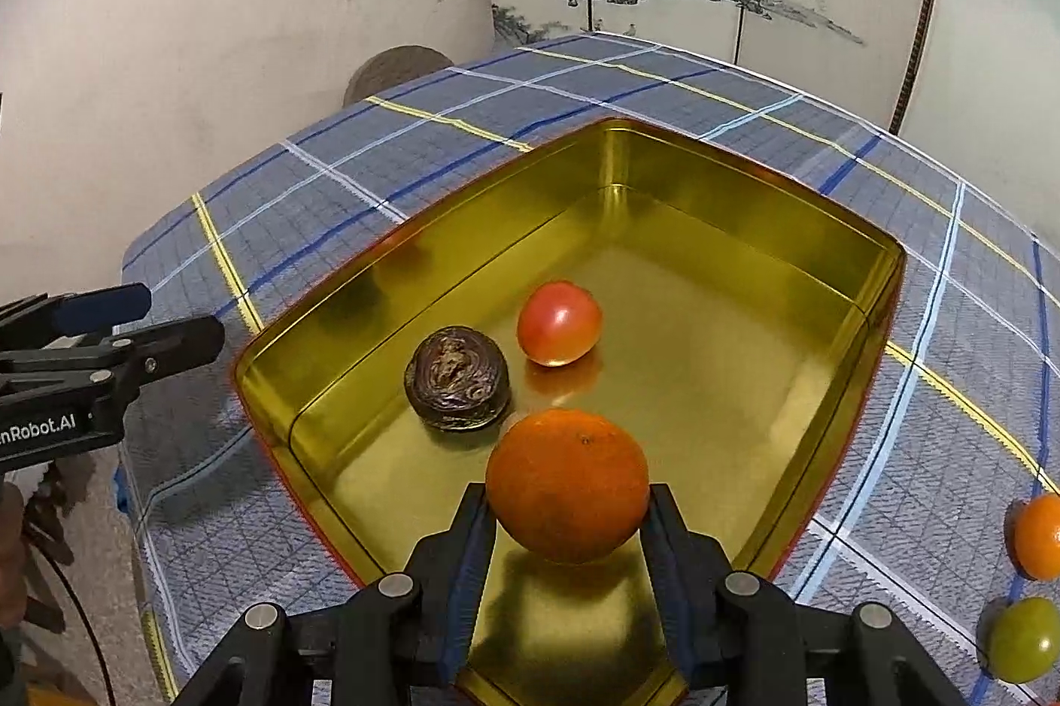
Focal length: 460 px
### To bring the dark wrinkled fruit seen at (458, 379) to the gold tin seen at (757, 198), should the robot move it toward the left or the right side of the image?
right

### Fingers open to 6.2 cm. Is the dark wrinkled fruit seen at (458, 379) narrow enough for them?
yes

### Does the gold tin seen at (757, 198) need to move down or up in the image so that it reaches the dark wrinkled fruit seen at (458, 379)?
down

